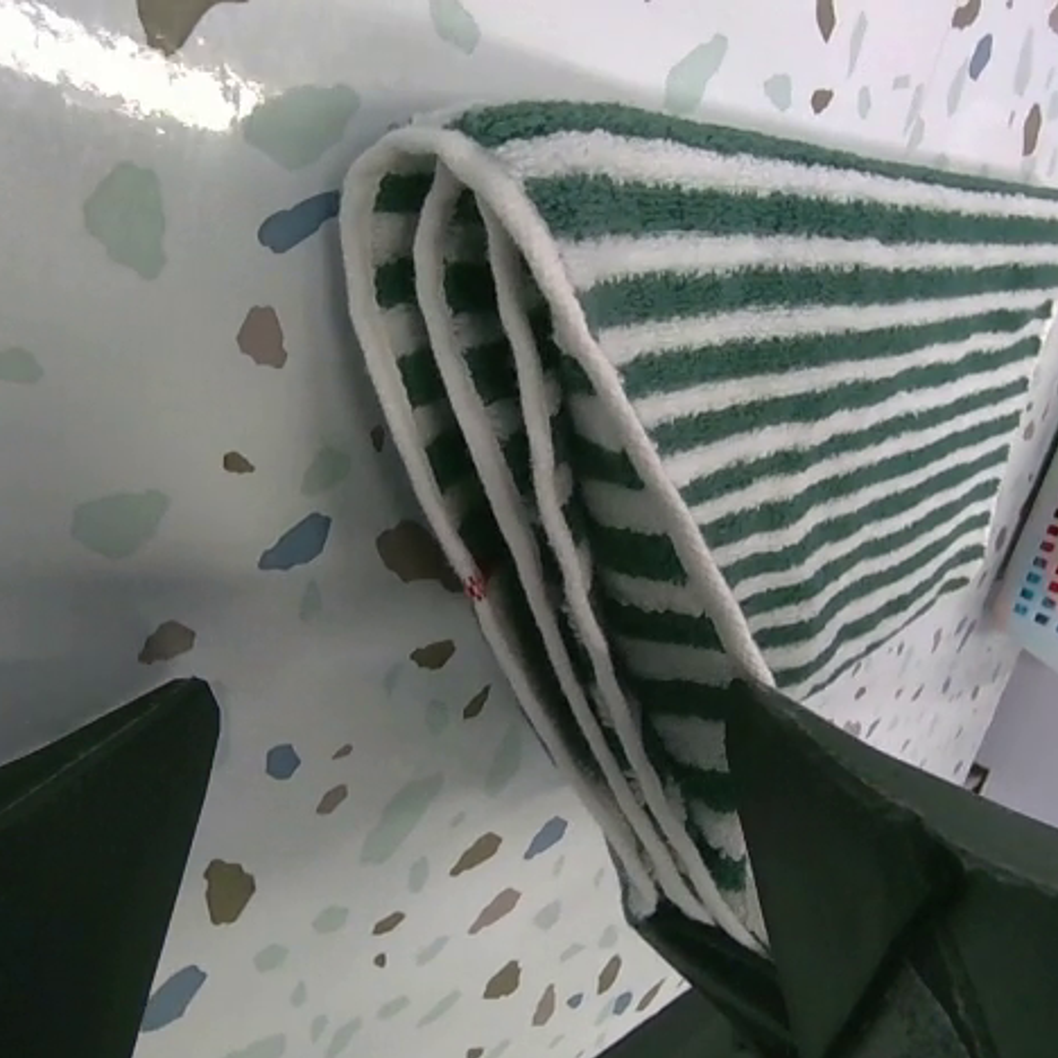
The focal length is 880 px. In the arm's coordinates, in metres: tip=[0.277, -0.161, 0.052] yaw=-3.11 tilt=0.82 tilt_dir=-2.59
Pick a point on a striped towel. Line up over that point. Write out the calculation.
Striped towel: pixel (704, 371)
Where the gripper would land: (325, 600)
Error right in the image ≈ 0.089 m
Error up in the image ≈ 0.034 m
Image right, in the arm's axes = (cos(yaw), sin(yaw)) = (cos(-3.11), sin(-3.11)) = (-1.000, -0.032)
Image up, in the arm's axes = (-sin(yaw), cos(yaw)) = (0.032, -1.000)
Move = error right × image right + error up × image up = 0.089 × (-1.000, -0.032) + 0.034 × (0.032, -1.000) = (-0.088, -0.037) m
Goal = tip + move = (0.277, -0.161) + (-0.088, -0.037) = (0.189, -0.198) m
Distance to move = √((-0.088)² + (-0.037)²) = 0.095 m
Lined up to begin with (within 0.02 m)? 0.095 ≥ 0.02, so no
